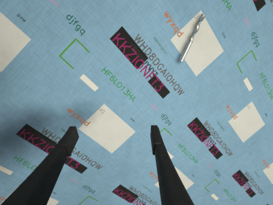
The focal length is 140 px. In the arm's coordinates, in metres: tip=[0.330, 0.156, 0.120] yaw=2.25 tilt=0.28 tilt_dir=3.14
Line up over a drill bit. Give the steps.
Drill bit: pixel (191, 39)
Spot straight below the gripper: (111, 99)
Error right in the image ≈ 0.118 m
Error up in the image ≈ 0.084 m
Image right, in the arm's axes = (cos(yaw), sin(yaw)) = (cos(2.25), sin(2.25)) = (-0.628, 0.778)
Image up, in the arm's axes = (-sin(yaw), cos(yaw)) = (-0.778, -0.628)
Move = error right × image right + error up × image up = 0.118 × (-0.628, 0.778) + 0.084 × (-0.778, -0.628) = (-0.139, 0.039) m
Goal = tip + move = (0.330, 0.156) + (-0.139, 0.039) = (0.191, 0.195) m
Distance to move = √((-0.139)² + 0.039²) = 0.144 m
Lined up already (within 0.02 m)? 0.144 ≥ 0.02, so no
